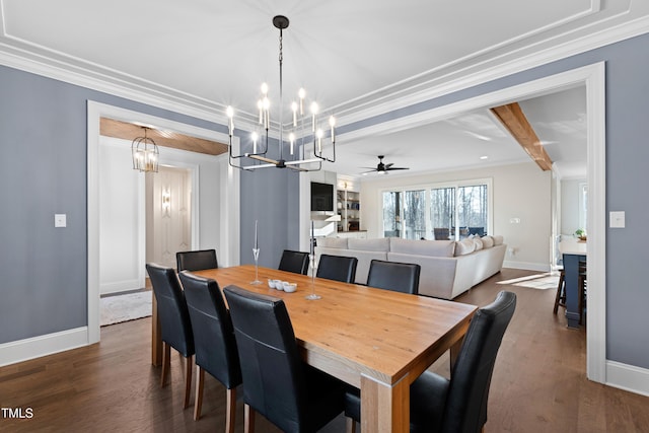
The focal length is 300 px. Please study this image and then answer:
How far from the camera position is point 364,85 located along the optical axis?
3.05 metres

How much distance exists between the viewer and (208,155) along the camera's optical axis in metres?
5.80

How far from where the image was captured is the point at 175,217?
6352mm

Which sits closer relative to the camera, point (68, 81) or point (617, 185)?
point (617, 185)

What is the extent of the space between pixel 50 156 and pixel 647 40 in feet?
15.8

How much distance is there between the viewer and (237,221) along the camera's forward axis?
3.96 metres

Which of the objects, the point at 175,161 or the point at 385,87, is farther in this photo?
the point at 175,161

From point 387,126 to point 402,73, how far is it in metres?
0.73

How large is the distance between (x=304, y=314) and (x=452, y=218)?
24.2ft

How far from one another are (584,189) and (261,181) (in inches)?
382

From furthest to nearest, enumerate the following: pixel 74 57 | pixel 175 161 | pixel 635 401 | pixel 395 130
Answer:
1. pixel 175 161
2. pixel 395 130
3. pixel 74 57
4. pixel 635 401

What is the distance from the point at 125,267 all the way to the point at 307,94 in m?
4.25

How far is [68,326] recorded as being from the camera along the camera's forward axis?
277cm

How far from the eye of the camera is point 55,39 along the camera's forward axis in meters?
2.29

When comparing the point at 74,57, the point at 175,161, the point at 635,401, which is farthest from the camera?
the point at 175,161

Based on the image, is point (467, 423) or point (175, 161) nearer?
point (467, 423)

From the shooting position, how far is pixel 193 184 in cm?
563

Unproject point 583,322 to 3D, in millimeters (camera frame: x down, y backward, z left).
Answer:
(1184, -3314, -2880)

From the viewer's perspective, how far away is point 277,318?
113 cm

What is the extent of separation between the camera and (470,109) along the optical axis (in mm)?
2854

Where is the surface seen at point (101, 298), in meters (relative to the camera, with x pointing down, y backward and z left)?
(1.23, -4.46, 3.33)

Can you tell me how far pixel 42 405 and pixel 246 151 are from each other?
126 inches

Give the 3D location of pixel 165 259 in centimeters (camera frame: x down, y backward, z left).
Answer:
(89, -622, 331)
